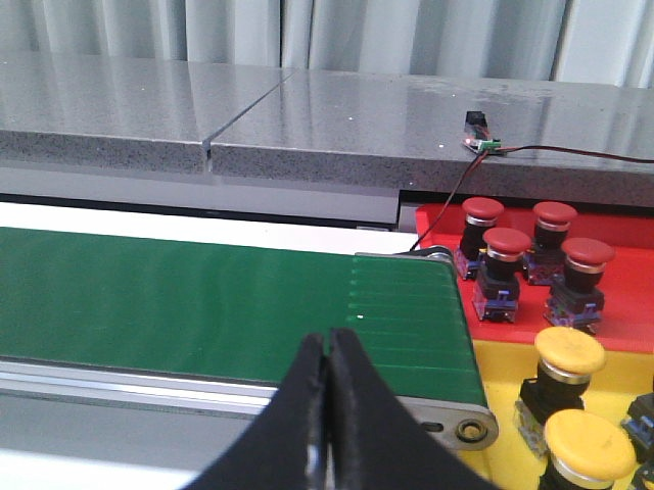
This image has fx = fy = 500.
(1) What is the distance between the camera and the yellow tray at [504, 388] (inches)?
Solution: 14.4in
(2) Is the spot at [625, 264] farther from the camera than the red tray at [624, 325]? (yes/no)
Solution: Yes
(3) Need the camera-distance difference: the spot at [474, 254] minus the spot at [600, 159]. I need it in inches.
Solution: -2.9in
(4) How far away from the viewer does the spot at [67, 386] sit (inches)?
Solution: 10.8in
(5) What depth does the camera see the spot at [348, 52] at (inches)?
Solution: 44.0in
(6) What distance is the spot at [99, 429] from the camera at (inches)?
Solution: 12.5in
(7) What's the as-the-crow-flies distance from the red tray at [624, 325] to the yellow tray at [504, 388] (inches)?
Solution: 5.9in
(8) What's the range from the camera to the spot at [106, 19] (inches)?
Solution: 45.3in
